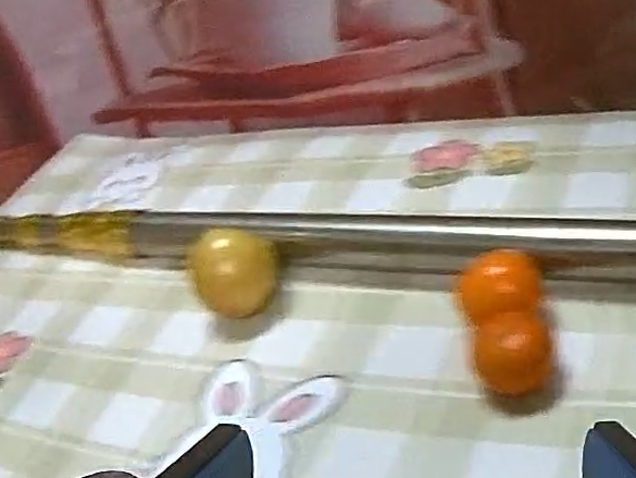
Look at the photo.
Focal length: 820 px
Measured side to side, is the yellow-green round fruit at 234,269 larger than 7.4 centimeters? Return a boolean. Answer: false
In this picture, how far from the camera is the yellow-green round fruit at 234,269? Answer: about 40.0 centimeters
